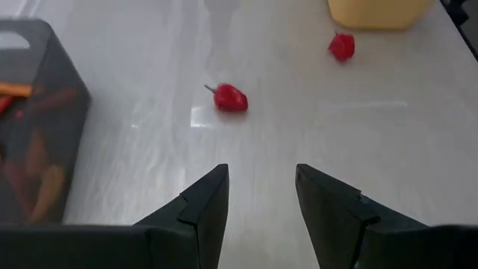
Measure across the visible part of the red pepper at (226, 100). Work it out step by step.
Real size ≈ 2.9 cm
Edge pixels: (226, 84), (226, 110)
Size in the image = 110 - 84 = 26 px
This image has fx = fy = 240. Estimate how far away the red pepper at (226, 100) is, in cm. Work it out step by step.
Depth = focal length × real size / size in the image = 240 × 2.9 / 26 = 26.8 cm
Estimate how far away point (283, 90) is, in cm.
28.8
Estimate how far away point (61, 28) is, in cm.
32.0
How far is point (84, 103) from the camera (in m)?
0.256
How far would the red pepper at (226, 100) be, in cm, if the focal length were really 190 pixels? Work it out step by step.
Depth = focal length × real size / size in the image = 190 × 2.9 / 26 = 21.2 cm
